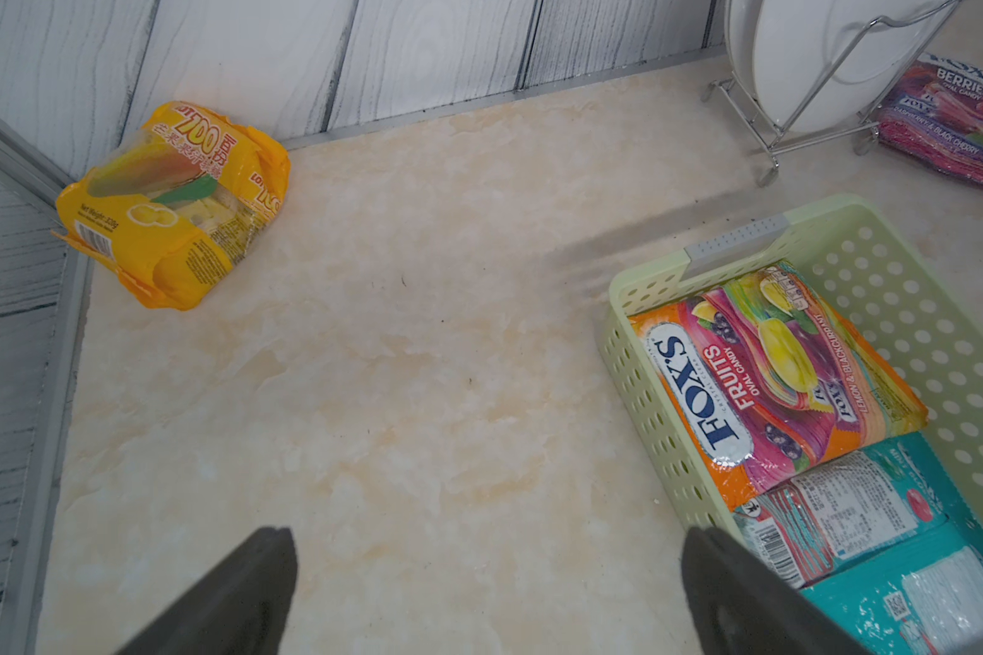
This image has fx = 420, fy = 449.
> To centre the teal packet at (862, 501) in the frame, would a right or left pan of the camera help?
Right.
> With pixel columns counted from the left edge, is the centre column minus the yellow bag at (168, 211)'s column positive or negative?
Positive.
